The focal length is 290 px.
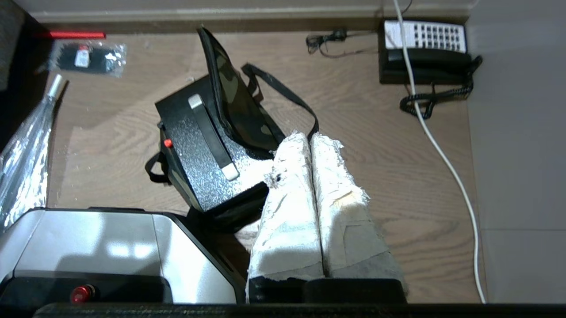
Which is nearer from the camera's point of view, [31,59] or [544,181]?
[544,181]

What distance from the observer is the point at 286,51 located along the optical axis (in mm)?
775

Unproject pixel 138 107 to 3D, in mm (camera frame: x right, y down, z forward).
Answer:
(-398, -144, 774)

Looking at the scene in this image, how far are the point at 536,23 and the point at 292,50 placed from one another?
1.657 ft

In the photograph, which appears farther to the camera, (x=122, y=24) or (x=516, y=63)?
(x=122, y=24)

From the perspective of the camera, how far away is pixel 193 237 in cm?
43.8

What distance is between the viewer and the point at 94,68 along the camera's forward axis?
81.0 centimetres

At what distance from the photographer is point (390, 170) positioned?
681mm

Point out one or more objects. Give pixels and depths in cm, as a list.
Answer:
- camouflage bag (241, 110): 55.0 cm
- small red latch (168, 143): 59.8 cm

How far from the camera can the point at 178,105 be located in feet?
1.943

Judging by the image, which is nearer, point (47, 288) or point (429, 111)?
point (47, 288)

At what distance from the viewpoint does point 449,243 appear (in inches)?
25.03

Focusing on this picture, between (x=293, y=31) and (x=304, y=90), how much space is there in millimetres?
178

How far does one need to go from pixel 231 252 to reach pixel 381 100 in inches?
20.61

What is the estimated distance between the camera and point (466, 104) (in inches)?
27.53

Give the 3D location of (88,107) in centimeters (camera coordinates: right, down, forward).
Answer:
(-54.5, -14.7, 78.6)

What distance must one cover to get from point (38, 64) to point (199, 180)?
2.269ft

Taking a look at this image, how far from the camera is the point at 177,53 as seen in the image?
0.801m
